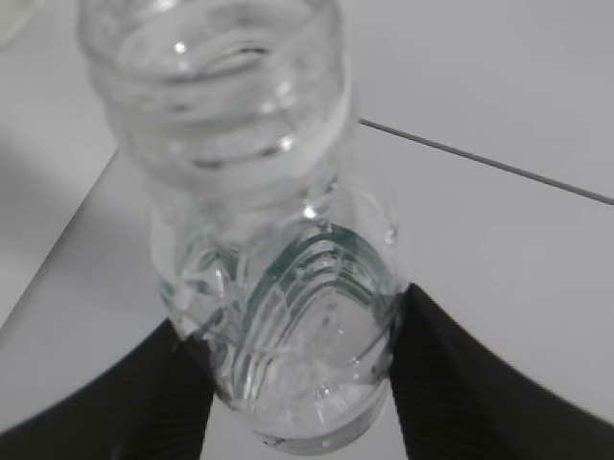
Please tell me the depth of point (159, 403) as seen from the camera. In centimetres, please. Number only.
7.1
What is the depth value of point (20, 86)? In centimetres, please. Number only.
37.6
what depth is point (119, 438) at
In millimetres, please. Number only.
60
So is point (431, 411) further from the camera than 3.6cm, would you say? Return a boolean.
True
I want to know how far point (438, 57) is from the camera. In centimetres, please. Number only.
36.6
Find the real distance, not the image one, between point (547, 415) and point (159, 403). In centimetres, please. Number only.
5.6
